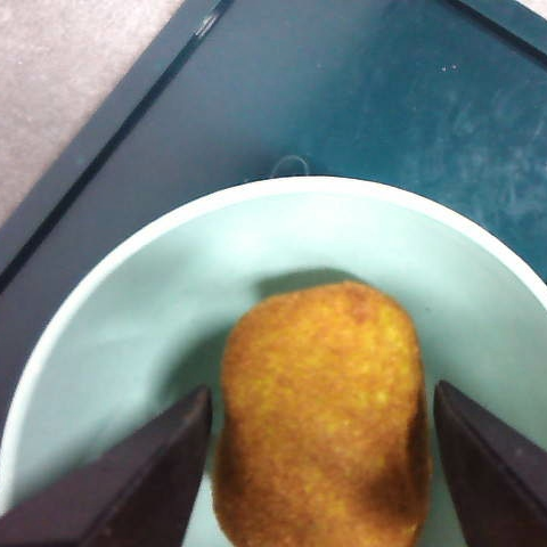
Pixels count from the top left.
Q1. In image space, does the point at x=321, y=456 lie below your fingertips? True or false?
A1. True.

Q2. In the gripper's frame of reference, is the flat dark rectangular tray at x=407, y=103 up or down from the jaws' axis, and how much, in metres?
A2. Up 0.064 metres.

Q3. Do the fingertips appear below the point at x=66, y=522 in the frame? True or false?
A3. False.

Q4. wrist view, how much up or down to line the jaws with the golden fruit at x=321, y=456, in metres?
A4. Down 0.007 metres.

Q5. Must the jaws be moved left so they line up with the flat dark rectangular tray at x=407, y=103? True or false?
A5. False.

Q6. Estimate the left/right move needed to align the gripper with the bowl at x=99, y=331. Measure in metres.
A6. Left 0.050 metres.

